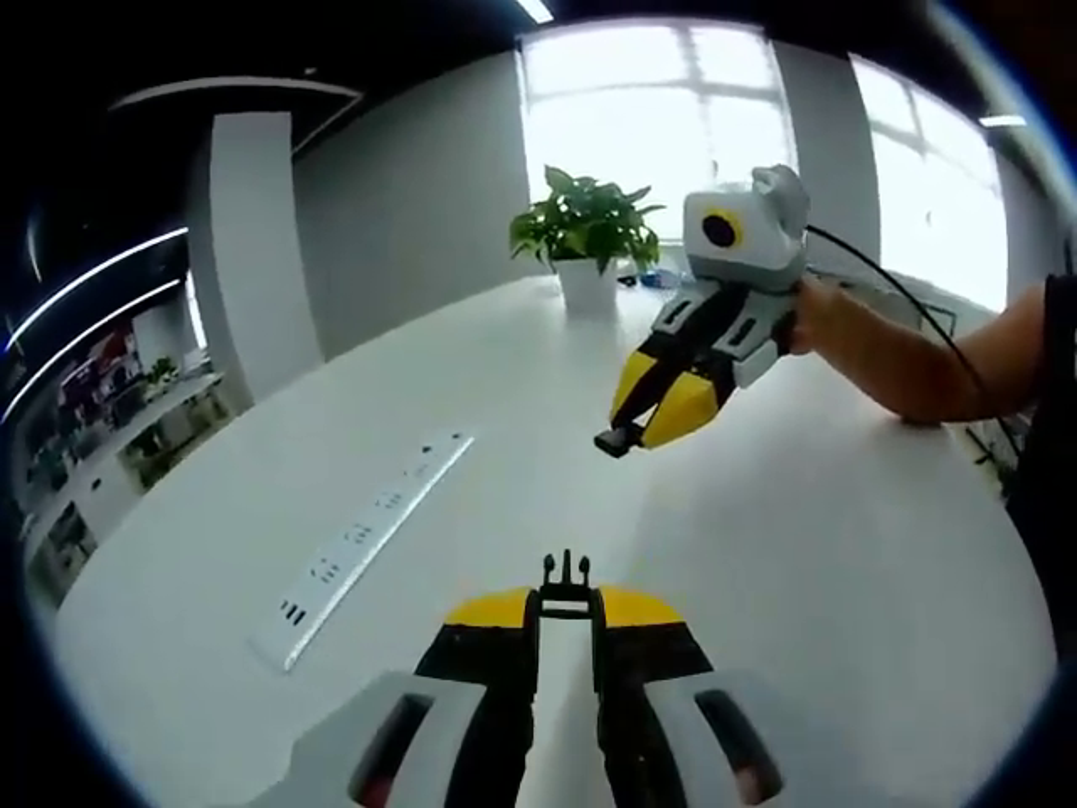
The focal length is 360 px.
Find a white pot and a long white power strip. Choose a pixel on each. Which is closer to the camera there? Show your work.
White pot: at (589, 293), depth ≈ 81.0 cm
Long white power strip: at (305, 606), depth ≈ 17.4 cm
Comparison: 17.4 < 81.0
Closer: long white power strip
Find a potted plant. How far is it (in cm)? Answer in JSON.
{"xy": [589, 223], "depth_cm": 68.3}
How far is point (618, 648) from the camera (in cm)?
6.9
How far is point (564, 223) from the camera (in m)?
0.734
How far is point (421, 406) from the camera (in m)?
0.432
